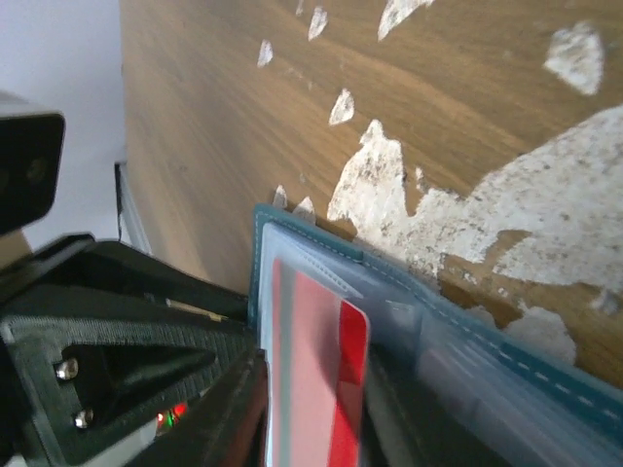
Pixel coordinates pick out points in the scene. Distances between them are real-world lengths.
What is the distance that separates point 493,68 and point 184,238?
0.236 metres

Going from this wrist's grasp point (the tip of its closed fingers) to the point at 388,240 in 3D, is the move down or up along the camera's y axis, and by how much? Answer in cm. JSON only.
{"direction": "up", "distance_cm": 3.1}

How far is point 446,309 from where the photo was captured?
0.078 metres

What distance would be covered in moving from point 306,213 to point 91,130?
1.548ft

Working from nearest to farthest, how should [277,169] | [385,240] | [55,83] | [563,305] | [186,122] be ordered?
[563,305] < [385,240] < [277,169] < [186,122] < [55,83]

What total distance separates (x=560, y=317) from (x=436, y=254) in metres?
0.026

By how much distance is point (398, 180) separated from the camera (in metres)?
0.089

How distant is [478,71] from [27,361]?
14.9 centimetres

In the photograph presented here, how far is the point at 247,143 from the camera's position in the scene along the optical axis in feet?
0.515

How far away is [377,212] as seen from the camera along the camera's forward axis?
0.316 ft

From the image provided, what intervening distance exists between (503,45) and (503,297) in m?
0.044

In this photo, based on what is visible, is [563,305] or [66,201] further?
[66,201]

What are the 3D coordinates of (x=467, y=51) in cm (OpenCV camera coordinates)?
(2.9, -3.4, 7.0)

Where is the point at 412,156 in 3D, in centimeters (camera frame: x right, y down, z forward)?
(2.2, -1.7, 8.4)

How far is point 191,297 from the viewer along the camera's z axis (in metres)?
0.158

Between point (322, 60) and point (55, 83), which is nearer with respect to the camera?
point (322, 60)

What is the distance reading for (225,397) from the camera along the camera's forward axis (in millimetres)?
67

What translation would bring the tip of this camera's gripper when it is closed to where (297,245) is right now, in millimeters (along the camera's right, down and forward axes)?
(-5, -30, 21)

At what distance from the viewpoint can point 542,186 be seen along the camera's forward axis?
0.062 meters

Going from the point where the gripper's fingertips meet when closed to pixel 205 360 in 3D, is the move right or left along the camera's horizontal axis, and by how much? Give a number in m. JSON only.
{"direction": "left", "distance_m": 0.040}

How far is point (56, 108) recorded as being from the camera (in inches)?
17.73

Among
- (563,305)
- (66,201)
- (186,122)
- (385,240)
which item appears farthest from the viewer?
(66,201)

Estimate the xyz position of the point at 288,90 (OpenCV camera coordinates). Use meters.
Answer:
(-0.008, -0.047, 0.125)

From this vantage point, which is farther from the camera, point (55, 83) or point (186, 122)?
point (55, 83)

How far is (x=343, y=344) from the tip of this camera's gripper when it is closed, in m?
0.009

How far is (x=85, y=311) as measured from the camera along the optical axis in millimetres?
123

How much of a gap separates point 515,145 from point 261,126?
0.329 feet
